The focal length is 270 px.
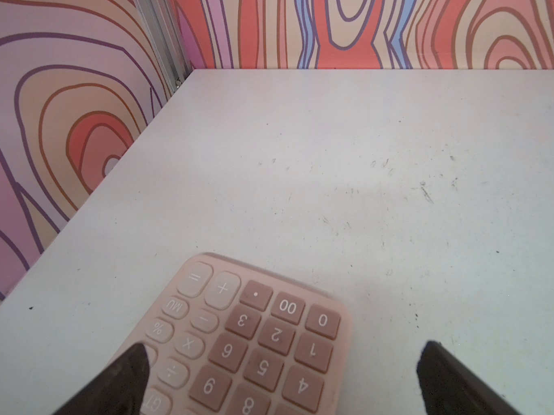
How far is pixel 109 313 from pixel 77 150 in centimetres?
21.7

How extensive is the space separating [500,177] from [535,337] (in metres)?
0.127

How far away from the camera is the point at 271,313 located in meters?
0.162

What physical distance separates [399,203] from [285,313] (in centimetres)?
12.9

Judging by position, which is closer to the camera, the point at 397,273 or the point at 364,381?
the point at 364,381

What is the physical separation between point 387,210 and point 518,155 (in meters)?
0.136

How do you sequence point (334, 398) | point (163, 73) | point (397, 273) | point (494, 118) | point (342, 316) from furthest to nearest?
point (163, 73)
point (494, 118)
point (397, 273)
point (342, 316)
point (334, 398)

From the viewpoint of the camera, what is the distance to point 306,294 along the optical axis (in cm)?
17.1

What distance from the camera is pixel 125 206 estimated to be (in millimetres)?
255

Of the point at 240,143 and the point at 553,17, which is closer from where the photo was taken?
the point at 240,143

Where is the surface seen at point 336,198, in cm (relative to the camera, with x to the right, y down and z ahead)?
(5.1, -0.7, 23.2)

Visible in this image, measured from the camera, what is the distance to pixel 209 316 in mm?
163

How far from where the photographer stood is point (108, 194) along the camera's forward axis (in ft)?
0.877

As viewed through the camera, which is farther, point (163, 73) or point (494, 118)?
point (163, 73)

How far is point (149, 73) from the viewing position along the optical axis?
0.418 metres

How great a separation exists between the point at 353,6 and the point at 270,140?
0.719ft

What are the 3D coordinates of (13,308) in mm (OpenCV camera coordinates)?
(-193, 69, 203)

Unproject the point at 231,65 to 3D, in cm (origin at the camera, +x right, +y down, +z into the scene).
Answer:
(-7.5, -21.8, 44.7)

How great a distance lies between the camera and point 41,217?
0.956 feet

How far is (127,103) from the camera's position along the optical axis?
384mm

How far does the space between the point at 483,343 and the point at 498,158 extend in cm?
16.4

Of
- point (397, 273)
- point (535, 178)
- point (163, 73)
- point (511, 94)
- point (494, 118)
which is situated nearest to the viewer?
point (397, 273)

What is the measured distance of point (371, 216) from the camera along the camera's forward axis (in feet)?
0.712
